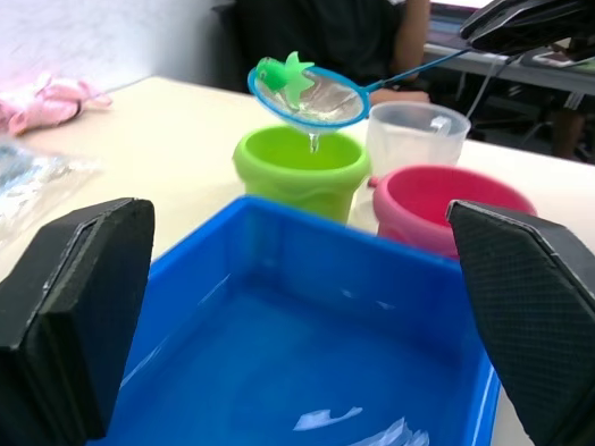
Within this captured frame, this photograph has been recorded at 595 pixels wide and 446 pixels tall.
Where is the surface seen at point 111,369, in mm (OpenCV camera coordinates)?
(-30, 24, 70)

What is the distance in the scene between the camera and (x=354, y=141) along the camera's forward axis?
0.41 meters

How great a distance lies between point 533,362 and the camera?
0.07 m

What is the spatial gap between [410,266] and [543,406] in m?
0.21

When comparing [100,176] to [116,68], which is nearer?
[100,176]

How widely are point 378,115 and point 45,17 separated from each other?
0.50m

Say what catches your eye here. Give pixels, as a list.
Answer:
- clear cup [416, 135]

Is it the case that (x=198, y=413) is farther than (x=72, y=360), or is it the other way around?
(x=198, y=413)

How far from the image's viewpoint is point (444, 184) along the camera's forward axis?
37.0cm

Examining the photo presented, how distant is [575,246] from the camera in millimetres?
71

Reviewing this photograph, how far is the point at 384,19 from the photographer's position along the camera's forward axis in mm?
1056

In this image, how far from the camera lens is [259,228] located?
31.6 centimetres

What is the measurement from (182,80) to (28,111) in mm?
358

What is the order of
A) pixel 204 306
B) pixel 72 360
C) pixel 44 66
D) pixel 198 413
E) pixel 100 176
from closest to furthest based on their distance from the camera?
pixel 72 360 < pixel 198 413 < pixel 204 306 < pixel 100 176 < pixel 44 66

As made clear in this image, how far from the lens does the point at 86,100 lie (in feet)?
2.17

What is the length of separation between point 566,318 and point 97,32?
792mm

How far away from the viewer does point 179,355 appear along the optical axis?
0.27 m

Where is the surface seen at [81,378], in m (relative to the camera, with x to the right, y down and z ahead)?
(-0.031, 0.022, 0.062)
